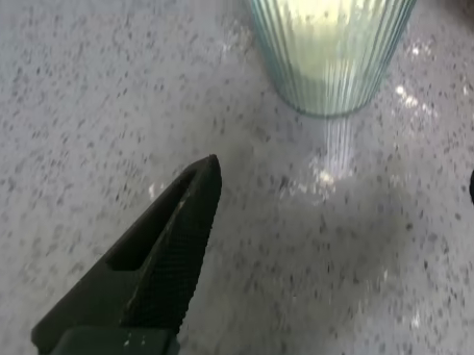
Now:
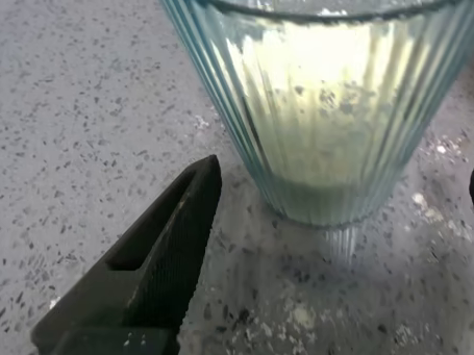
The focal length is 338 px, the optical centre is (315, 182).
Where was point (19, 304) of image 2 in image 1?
[125, 192]
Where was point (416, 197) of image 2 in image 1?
[398, 89]
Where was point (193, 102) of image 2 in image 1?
[211, 29]
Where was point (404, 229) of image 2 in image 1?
[391, 112]
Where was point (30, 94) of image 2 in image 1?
[70, 35]
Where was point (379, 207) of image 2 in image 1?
[371, 99]
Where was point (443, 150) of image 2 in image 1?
[417, 52]
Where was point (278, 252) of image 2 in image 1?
[301, 138]
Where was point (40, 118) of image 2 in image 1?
[86, 55]
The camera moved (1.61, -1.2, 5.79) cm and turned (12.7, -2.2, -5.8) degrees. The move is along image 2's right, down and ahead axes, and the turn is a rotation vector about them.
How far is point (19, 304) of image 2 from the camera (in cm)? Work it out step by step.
In image 1: (125, 192)
Lens distortion: small
Without the rotation = (125, 192) rotated by (-12.7, 2.2, 5.8) degrees = (133, 249)
Parallax in x = 133 - 19 = 114 px
Pixels from centre = 133 - 315 = -182 px
Depth = (focal length · move right - pixels from centre · move ahead) / parallax = (338 · 1.61 - (-182) · 5.79) / 114 = (544.18 - (-1053.78)) / 114 = 1597.96 / 114 = 14.0 cm
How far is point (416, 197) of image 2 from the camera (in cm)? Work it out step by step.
In image 1: (398, 89)
Lens distortion: small
Without the rotation = (398, 89) rotated by (-12.7, 2.2, 5.8) degrees = (414, 175)
Parallax in y = 175 - 197 = -22 px
Pixels from centre = 175 - 182 = -7 px
Depth = (focal length · move down - pixels from centre · move ahead) / parallax = (338 · (-1.2) - (-7) · 5.79) / (-22) = (-405.6 - (-40.53)) / (-22) = -365.07 / (-22) = 16.6 cm
